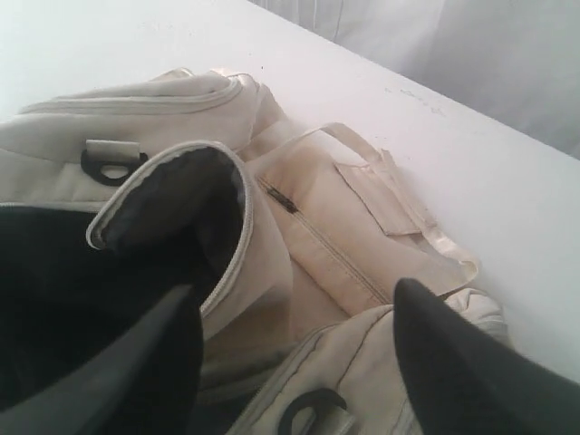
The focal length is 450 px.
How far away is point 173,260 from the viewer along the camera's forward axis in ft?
1.347

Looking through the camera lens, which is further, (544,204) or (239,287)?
(544,204)

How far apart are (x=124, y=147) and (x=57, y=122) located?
4.9cm

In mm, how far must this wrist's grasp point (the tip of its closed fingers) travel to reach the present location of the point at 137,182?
169

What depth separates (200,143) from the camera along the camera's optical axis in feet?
0.831

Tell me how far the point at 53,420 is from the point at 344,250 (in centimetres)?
38.4

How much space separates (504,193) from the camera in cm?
51.8

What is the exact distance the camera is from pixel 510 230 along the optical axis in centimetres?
48.9

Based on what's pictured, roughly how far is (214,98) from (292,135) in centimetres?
14.3

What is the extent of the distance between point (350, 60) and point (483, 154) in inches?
9.40

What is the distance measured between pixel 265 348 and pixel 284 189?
19.1 cm

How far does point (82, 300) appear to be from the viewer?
374 mm

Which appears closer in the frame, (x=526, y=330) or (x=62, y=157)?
(x=62, y=157)

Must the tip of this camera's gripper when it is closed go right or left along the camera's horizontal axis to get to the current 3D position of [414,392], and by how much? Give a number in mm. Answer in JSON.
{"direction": "right", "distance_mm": 28}

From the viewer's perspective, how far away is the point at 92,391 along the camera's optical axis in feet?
0.238

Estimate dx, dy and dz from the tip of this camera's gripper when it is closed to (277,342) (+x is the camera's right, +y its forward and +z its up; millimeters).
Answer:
(-10, 233, -78)

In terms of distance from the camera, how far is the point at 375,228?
0.448 metres

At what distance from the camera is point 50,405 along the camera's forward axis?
0.069 meters

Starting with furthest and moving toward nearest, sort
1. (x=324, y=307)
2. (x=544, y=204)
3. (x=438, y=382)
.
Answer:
1. (x=544, y=204)
2. (x=324, y=307)
3. (x=438, y=382)

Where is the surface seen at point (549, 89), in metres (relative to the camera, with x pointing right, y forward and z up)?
(0.343, 0.594, 0.146)

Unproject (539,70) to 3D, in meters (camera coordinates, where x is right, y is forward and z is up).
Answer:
(0.325, 0.585, 0.169)

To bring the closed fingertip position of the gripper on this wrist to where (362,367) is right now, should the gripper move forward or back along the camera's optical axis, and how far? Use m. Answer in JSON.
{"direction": "forward", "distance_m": 0.153}

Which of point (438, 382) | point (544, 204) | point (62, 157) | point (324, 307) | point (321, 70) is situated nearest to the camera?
point (438, 382)

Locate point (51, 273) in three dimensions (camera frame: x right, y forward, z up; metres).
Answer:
(-0.191, 0.363, -0.059)

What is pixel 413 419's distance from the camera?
0.266 meters

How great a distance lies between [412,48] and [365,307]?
1.406ft

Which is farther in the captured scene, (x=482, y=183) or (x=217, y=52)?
(x=217, y=52)
